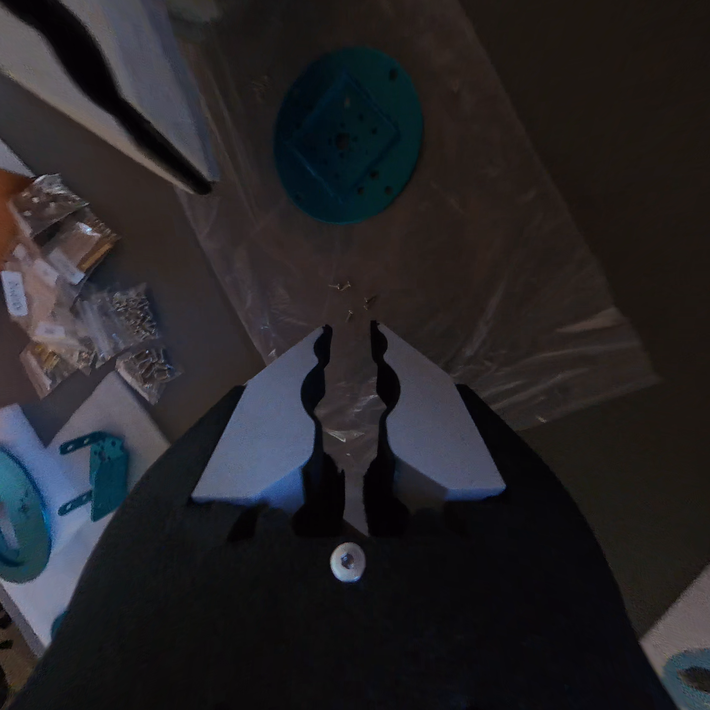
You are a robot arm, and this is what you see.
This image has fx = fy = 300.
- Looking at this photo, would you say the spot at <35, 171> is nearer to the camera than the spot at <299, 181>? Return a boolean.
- false
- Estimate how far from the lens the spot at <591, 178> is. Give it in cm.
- approx. 13.3 centimeters
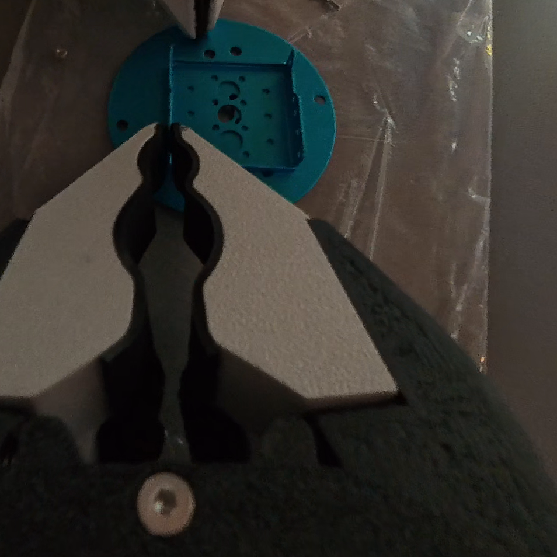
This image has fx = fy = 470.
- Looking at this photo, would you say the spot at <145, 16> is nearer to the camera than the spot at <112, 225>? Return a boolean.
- false
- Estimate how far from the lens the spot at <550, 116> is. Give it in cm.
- approx. 20.0 centimeters
